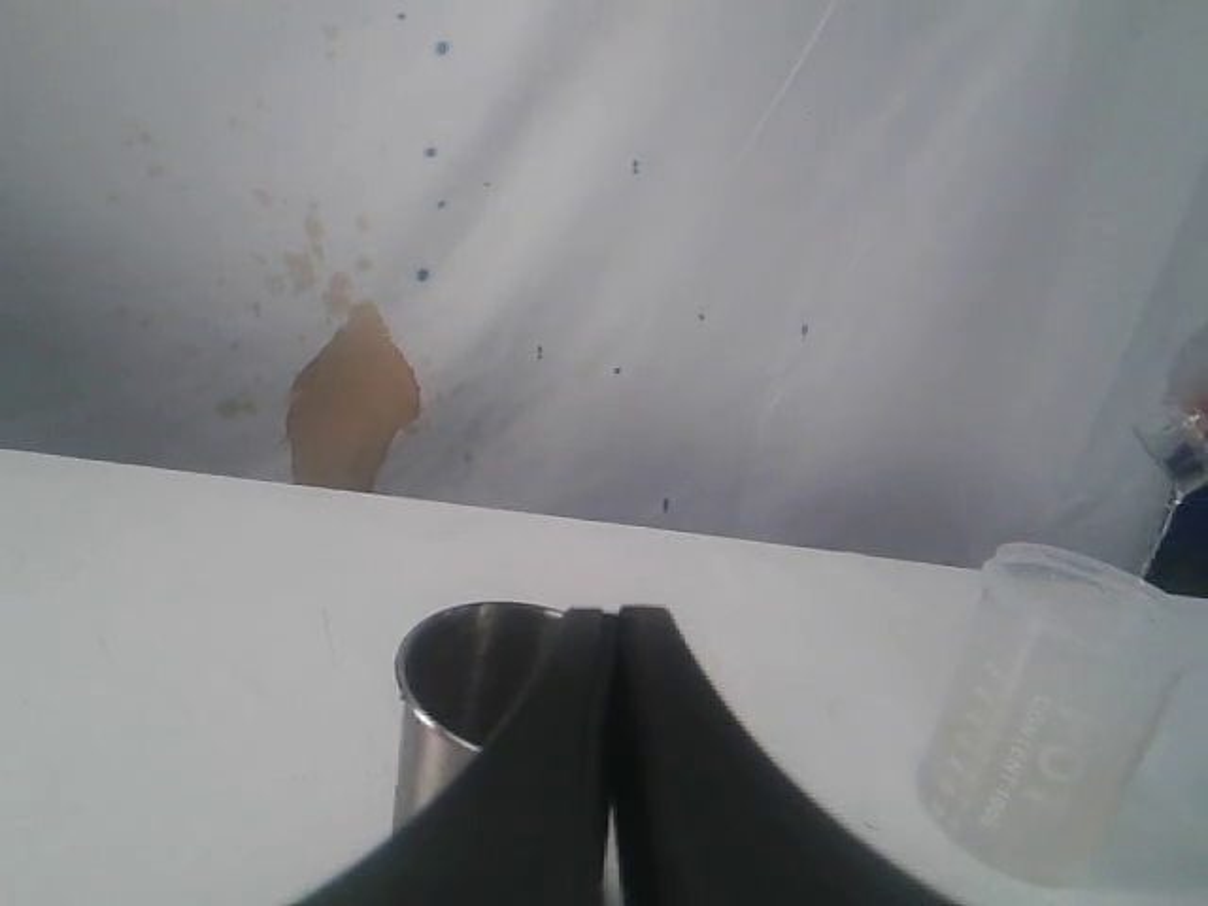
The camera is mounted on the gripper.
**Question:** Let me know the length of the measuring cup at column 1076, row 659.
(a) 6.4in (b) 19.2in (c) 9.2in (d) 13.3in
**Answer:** (a)

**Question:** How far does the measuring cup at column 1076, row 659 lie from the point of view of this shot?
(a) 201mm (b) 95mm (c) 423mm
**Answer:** (c)

